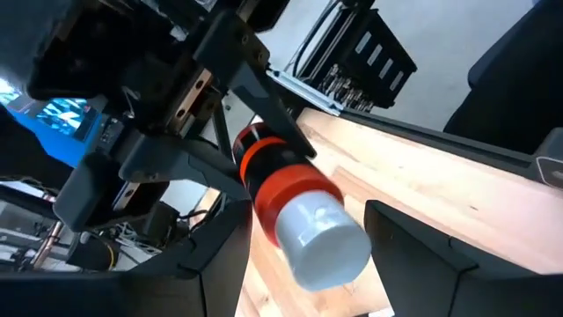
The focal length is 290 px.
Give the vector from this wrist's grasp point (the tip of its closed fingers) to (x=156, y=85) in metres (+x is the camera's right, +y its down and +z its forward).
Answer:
(-0.075, -0.057, 0.035)

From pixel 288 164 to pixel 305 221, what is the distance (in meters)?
0.032

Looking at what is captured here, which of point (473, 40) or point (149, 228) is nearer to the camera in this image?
point (149, 228)

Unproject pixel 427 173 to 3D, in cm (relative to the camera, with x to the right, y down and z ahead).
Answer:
(15.6, 1.4, 31.0)

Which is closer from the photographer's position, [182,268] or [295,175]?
[182,268]

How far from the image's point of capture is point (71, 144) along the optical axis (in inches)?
32.26

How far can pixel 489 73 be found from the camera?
0.507 m

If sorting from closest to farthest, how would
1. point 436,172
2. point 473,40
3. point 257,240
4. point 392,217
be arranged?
point 392,217 < point 436,172 < point 257,240 < point 473,40

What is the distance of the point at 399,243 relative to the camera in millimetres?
81

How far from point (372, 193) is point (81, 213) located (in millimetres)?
297

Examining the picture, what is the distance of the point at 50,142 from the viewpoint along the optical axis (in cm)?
76.8

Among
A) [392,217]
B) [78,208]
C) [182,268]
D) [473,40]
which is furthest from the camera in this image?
[473,40]

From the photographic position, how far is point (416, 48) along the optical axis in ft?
5.080

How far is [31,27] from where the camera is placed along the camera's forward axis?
3.81 inches

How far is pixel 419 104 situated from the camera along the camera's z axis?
4.453 feet

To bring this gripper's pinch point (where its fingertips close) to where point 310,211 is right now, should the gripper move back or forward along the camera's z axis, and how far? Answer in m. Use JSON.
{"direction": "back", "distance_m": 0.023}

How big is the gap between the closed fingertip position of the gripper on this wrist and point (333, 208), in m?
0.022

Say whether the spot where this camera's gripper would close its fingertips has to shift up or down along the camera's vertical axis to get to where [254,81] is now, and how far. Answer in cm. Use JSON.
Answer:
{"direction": "up", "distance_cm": 5.9}

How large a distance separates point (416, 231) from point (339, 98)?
21.79 inches

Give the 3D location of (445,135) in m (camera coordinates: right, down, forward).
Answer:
(0.180, -0.029, 0.315)

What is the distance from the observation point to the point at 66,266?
418.6 centimetres

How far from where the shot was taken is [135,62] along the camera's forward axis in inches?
5.45

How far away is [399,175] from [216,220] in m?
0.294

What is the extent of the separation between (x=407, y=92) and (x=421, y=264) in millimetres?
1544

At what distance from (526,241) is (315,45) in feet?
1.709

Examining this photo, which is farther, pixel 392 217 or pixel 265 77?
pixel 265 77

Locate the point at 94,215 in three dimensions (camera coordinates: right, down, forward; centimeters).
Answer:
(-10.6, 3.0, 15.7)
